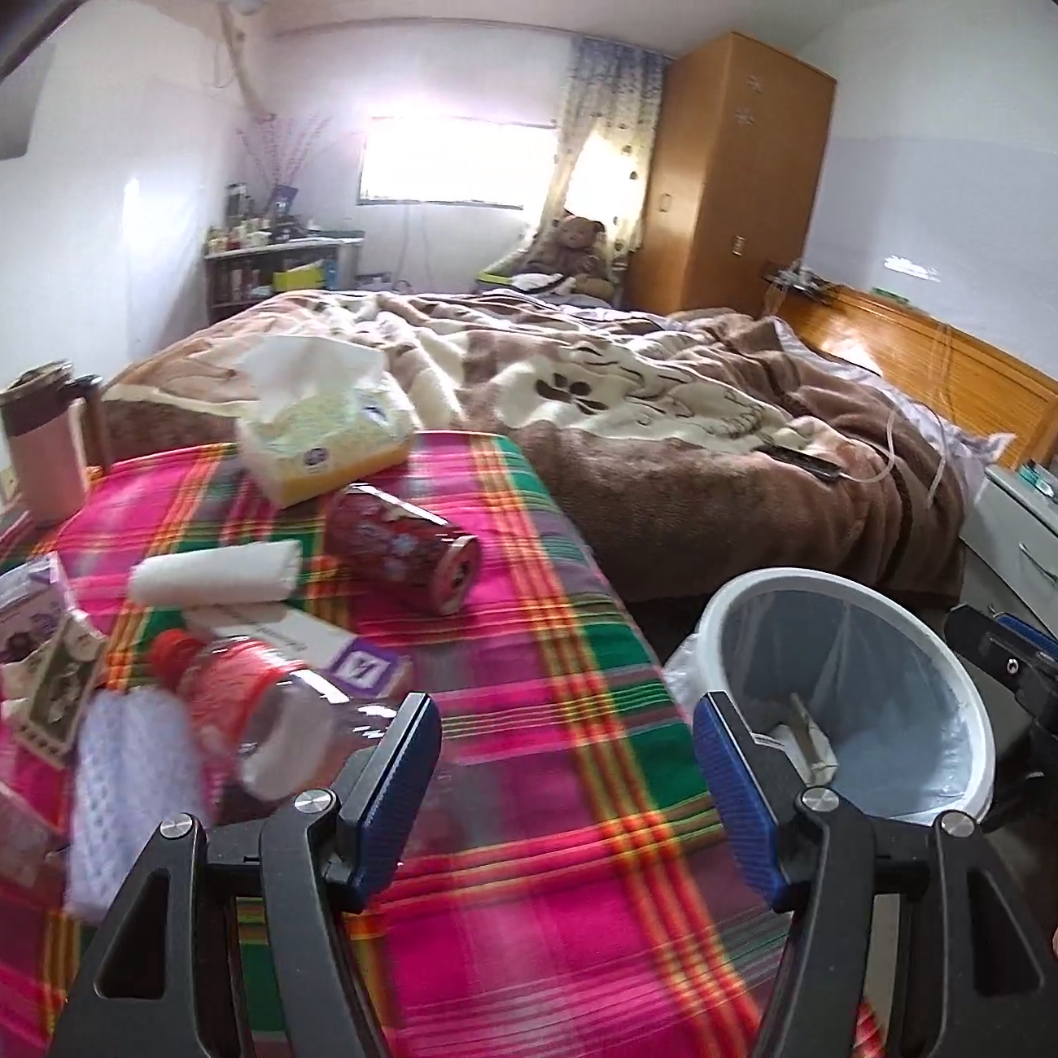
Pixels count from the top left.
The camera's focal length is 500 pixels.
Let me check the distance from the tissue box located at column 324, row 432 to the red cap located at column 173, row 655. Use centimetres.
About 21.6 centimetres.
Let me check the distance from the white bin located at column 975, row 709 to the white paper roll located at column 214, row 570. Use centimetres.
About 49.9 centimetres.
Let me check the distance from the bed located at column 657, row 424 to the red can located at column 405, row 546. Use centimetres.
About 64.1 centimetres.
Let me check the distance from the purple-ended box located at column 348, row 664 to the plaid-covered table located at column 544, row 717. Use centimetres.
About 9.6 centimetres.
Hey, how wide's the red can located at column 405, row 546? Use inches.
About 1.9 inches.
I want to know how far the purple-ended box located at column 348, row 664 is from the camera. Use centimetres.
About 21.0 centimetres.
